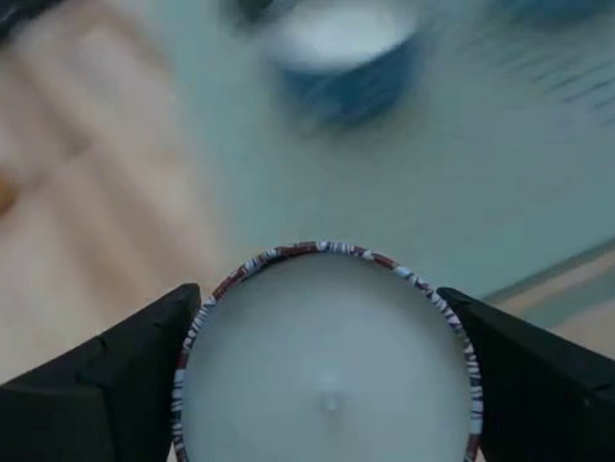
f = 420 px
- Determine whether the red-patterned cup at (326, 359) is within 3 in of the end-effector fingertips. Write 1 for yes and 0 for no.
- 1
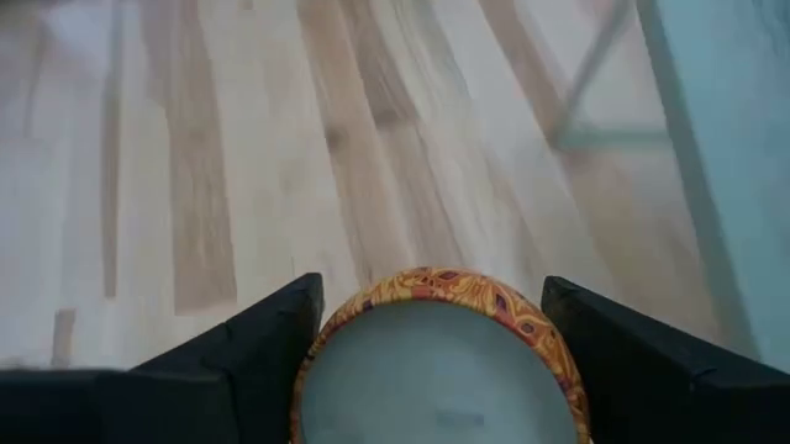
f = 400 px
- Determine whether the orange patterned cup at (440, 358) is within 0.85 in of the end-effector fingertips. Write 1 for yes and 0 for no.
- 0
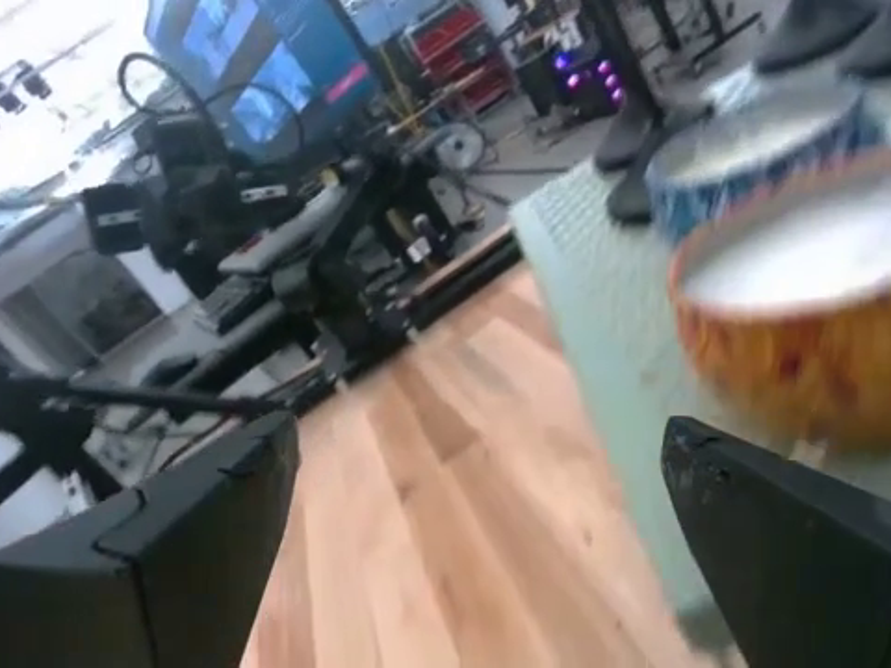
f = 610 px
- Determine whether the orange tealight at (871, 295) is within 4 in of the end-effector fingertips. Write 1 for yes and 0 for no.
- 1
